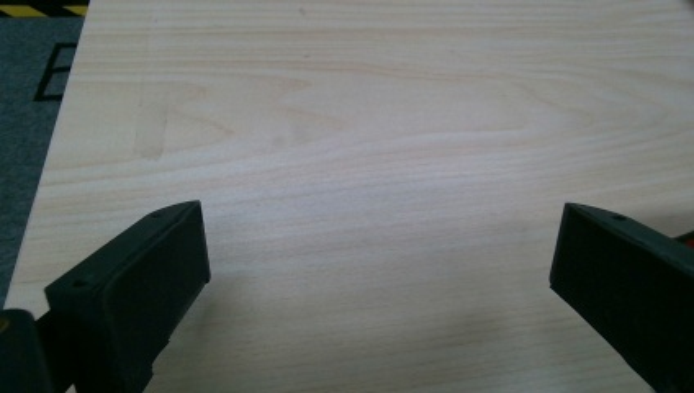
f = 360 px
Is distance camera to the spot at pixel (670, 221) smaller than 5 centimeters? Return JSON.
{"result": false}
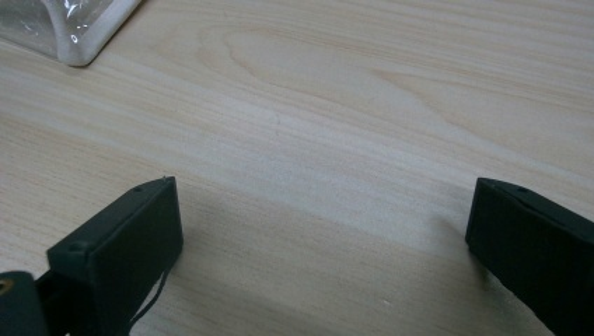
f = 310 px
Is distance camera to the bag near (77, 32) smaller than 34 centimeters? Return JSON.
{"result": true}
